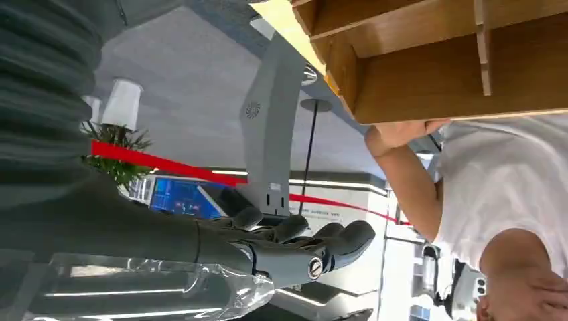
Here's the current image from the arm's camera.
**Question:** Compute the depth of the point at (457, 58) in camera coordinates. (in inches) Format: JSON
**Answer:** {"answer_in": 8.3}

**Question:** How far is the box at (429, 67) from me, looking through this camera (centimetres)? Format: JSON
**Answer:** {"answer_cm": 22.1}

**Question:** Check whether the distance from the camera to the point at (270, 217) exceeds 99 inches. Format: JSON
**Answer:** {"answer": false}

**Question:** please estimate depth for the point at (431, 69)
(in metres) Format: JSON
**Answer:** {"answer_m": 0.219}

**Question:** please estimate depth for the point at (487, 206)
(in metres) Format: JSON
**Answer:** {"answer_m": 0.729}

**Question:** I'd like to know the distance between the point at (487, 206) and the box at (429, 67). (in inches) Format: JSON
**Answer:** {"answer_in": 26.6}

